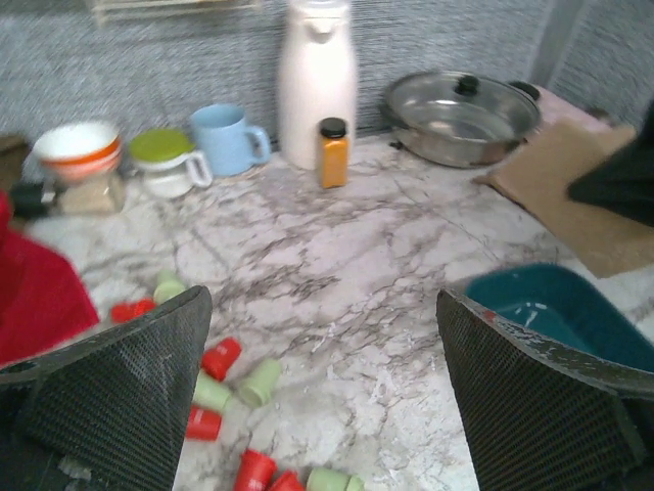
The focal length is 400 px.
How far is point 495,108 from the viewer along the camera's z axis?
0.784 m

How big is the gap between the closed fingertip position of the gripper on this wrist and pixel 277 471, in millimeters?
287

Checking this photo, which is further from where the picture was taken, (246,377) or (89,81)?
(89,81)

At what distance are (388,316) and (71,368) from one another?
435 mm

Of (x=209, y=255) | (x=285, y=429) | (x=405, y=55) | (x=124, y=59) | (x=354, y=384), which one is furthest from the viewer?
(x=405, y=55)

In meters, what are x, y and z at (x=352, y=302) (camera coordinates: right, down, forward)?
(0.032, 0.069, 0.501)

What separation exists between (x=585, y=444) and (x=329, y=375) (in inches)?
15.19

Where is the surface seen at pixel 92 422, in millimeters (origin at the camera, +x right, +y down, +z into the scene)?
(-46, 35, 78)

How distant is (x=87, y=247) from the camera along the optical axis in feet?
1.809

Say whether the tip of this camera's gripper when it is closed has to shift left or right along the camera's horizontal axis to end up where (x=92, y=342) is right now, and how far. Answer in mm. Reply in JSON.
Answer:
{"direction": "left", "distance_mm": 49}

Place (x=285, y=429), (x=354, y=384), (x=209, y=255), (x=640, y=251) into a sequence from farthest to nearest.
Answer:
(x=209, y=255), (x=354, y=384), (x=285, y=429), (x=640, y=251)

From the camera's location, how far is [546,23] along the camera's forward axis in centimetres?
83.3

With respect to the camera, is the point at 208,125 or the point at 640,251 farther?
the point at 208,125

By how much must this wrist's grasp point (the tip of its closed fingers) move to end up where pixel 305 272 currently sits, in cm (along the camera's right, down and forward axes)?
(-2.2, 1.6, 38.3)

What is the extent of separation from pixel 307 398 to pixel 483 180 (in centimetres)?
47.3

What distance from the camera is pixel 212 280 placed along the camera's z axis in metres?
0.517

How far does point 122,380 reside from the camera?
89mm

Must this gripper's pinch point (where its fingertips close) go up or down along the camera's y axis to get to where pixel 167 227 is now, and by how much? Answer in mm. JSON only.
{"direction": "up", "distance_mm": 46}

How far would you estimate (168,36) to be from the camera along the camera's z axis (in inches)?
24.11

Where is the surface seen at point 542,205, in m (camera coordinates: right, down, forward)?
(0.204, -0.040, 0.377)

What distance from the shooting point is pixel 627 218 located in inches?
12.67

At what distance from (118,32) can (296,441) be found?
612 millimetres

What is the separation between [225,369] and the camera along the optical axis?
40.9 cm

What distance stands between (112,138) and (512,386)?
0.666m

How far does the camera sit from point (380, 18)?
2.332 feet

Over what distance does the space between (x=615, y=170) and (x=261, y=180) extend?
19.48 inches

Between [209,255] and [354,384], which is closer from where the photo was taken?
[354,384]
